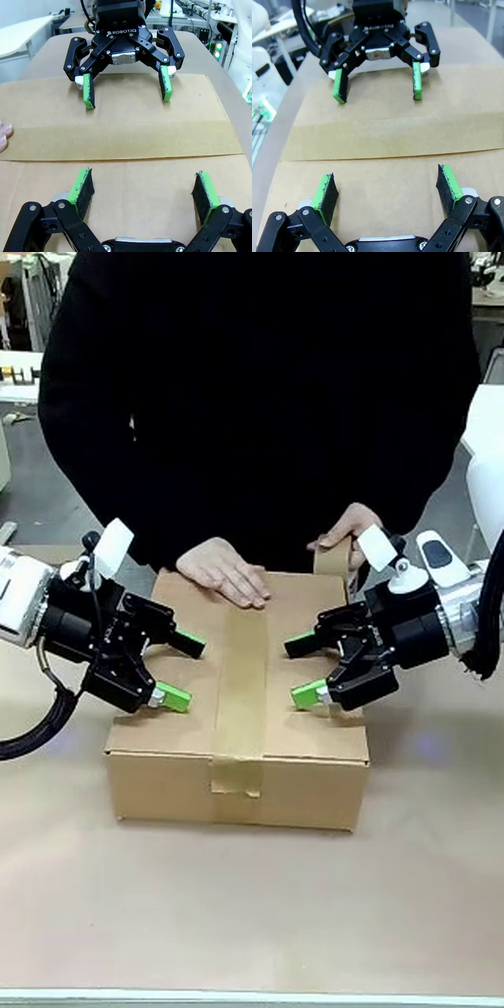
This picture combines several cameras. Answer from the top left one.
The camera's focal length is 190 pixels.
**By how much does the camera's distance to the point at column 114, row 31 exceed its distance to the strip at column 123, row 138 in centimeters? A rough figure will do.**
5 centimeters.

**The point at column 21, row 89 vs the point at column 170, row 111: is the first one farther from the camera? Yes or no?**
Yes.

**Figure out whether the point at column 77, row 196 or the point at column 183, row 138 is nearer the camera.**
The point at column 77, row 196.

